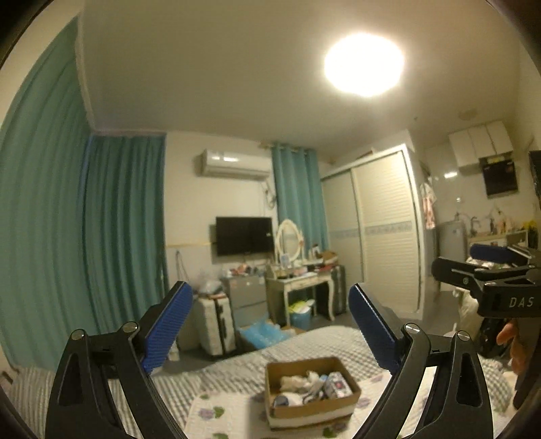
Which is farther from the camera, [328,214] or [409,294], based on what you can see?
[328,214]

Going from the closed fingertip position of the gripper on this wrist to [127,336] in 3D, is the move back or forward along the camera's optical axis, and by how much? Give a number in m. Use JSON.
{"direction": "back", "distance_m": 0.070}

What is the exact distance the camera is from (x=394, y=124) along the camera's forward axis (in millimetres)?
2227

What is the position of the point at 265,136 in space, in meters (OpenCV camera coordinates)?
(-0.028, -1.205, 2.581)

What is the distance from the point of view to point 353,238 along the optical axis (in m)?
2.605

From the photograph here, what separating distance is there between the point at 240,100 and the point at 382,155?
1.745 metres

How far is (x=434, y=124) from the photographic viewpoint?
6.646 ft

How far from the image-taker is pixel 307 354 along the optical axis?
656 millimetres

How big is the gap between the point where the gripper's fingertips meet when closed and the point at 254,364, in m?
0.631

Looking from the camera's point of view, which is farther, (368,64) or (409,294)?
(409,294)

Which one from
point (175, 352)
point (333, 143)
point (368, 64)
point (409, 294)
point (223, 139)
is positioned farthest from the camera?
point (333, 143)

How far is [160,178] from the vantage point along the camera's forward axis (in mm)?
1946

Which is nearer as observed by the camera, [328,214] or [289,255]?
[289,255]

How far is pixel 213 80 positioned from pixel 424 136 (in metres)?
3.134

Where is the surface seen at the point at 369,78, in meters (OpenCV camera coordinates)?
(0.864, -1.262, 1.283)

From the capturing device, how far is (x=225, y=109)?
1909mm

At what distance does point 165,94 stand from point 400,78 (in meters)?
2.277

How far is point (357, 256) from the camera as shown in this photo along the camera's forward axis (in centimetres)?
255.5

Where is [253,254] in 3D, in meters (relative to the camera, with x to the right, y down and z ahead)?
(-0.171, 0.312, 2.382)

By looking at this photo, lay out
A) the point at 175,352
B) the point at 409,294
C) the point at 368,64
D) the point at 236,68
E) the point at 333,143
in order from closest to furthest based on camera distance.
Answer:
the point at 368,64
the point at 236,68
the point at 175,352
the point at 409,294
the point at 333,143

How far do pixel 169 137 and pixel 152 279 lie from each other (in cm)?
157.7

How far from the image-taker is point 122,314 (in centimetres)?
154.3

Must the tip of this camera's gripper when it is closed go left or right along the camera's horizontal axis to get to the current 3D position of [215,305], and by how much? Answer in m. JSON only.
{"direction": "left", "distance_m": 0.456}

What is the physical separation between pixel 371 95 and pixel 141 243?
111.95 inches

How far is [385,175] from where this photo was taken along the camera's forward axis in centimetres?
214.9

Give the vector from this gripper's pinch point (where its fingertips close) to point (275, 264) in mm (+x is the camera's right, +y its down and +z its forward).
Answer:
(82, 406, 2287)

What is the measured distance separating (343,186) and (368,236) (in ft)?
2.586
